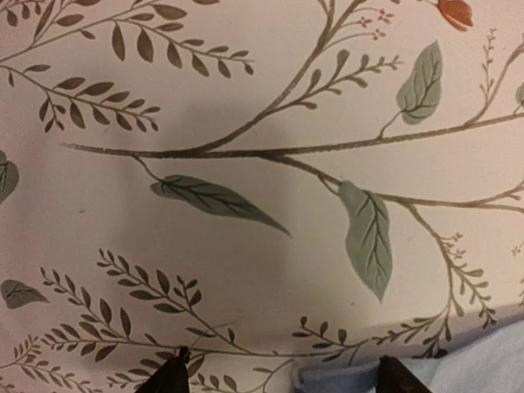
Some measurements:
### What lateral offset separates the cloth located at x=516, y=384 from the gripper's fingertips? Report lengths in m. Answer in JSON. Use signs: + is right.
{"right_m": 0.120}

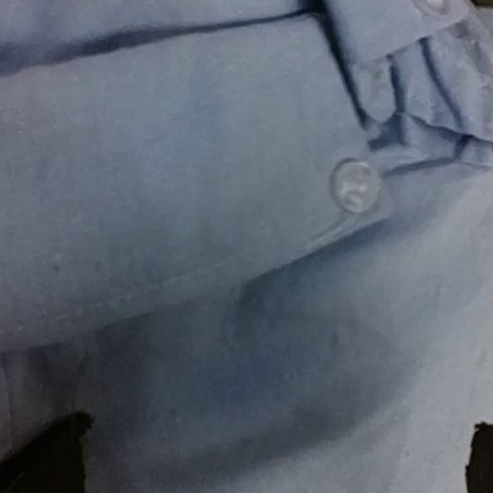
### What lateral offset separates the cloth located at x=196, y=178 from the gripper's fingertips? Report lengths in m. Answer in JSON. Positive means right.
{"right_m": -0.016}

